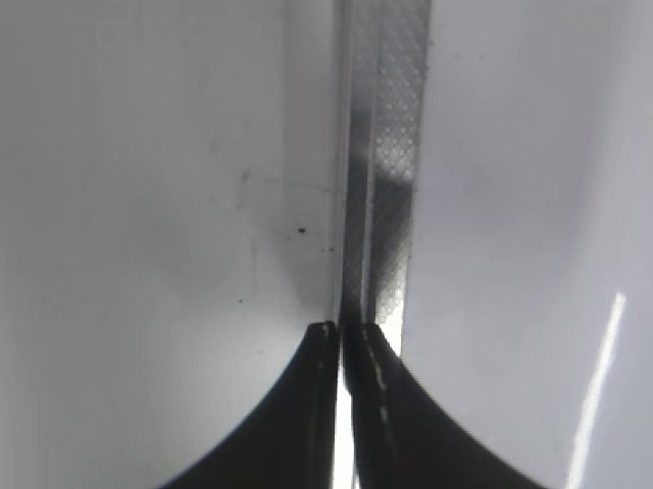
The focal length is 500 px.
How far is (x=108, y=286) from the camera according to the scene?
12.4cm

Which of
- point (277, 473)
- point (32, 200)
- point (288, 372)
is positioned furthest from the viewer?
point (32, 200)

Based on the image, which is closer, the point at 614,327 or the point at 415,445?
the point at 415,445

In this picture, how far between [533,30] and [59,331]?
131mm

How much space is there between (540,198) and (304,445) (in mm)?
82

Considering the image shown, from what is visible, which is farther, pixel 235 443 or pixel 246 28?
pixel 246 28

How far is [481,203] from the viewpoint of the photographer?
0.117 metres

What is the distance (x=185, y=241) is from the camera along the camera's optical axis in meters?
0.122

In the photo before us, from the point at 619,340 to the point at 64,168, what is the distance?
14.5 centimetres

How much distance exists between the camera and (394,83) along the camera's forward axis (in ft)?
0.347

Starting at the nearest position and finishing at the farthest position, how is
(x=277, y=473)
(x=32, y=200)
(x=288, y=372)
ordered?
(x=277, y=473) → (x=288, y=372) → (x=32, y=200)

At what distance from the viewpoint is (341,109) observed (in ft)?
0.353

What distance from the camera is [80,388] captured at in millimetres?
132

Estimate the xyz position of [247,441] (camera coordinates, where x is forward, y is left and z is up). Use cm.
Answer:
(7.2, 1.1, -3.0)

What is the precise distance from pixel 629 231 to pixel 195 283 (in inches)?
4.27

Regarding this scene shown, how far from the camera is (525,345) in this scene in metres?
0.131

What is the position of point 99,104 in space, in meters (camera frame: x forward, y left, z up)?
(0.111, 0.050, 0.027)

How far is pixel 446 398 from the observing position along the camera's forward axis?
13.5 centimetres

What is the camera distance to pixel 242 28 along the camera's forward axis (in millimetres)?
107

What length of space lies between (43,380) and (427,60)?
4.84 inches

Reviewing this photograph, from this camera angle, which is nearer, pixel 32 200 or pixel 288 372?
pixel 288 372

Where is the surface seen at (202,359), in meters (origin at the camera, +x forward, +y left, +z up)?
(0.132, 0.032, -0.034)

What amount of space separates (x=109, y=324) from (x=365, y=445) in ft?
0.248
